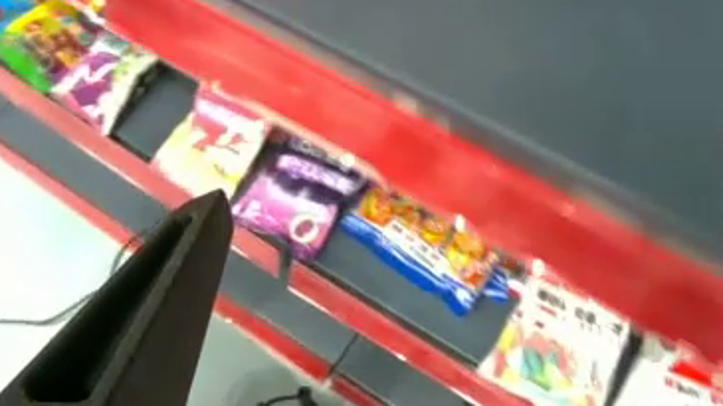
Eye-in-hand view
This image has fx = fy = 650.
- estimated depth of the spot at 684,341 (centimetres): 24.3
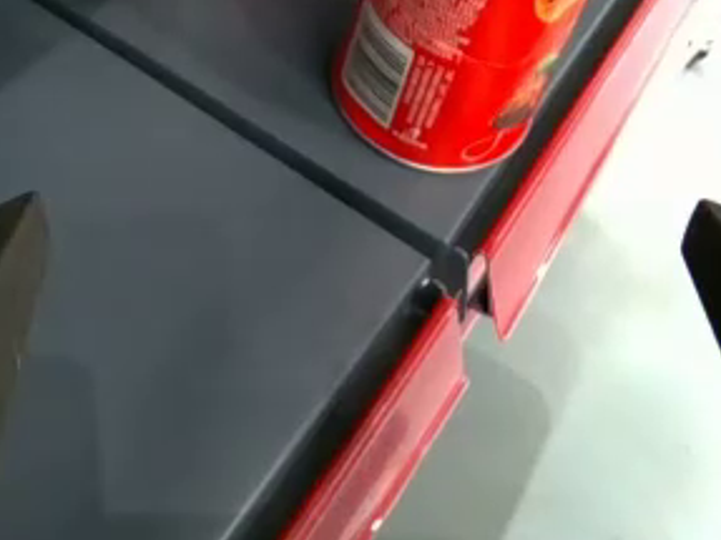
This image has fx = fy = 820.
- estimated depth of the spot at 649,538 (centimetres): 117.5
